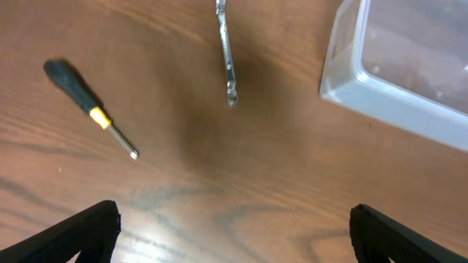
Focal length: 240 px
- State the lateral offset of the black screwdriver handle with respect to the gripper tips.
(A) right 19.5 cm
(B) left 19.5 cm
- (B) left 19.5 cm
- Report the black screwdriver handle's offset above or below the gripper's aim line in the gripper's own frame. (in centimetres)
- Up 1.1 cm
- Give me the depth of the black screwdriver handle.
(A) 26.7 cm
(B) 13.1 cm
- (A) 26.7 cm
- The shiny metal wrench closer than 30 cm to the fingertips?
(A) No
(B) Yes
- (B) Yes
